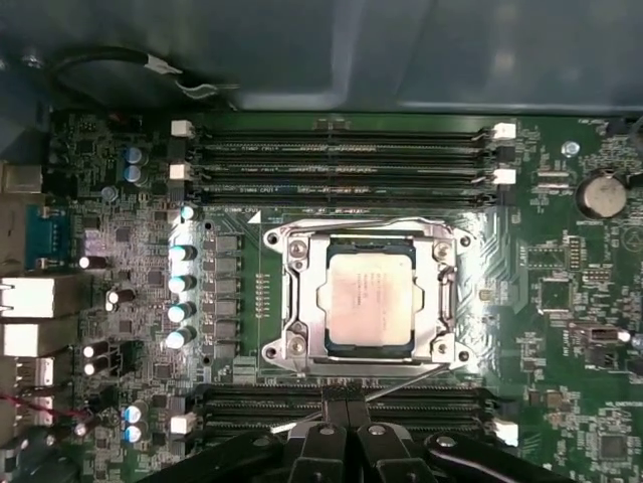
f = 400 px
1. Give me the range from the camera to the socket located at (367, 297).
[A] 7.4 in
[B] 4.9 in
A
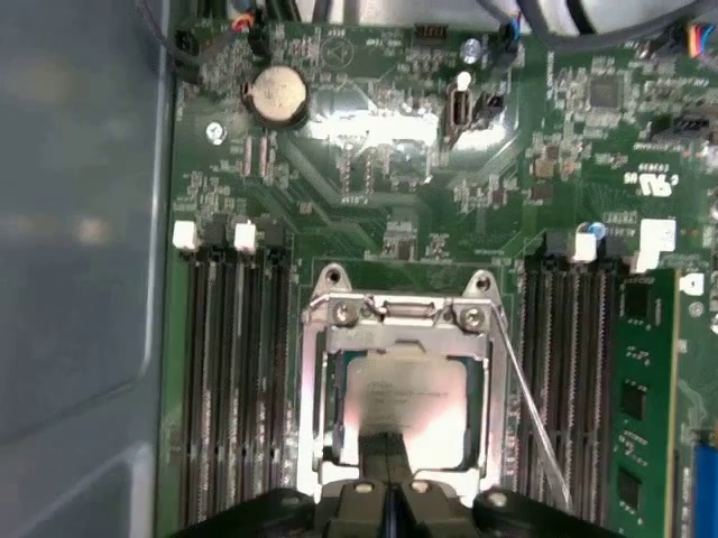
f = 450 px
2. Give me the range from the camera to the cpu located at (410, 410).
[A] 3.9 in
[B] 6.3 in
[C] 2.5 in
B
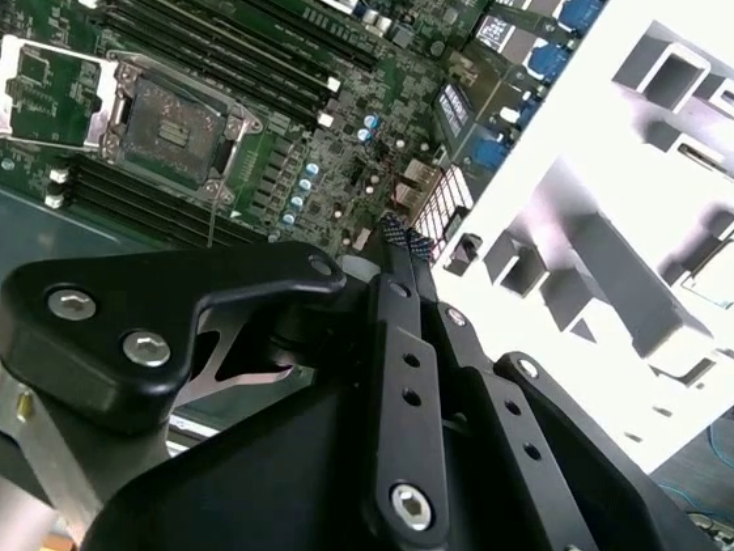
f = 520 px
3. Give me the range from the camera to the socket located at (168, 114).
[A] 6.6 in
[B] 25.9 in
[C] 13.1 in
C
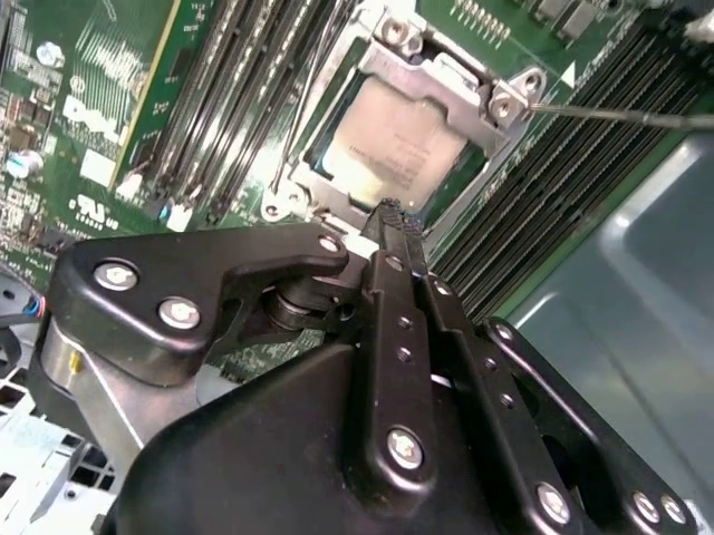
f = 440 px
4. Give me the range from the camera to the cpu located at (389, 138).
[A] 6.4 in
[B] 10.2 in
A
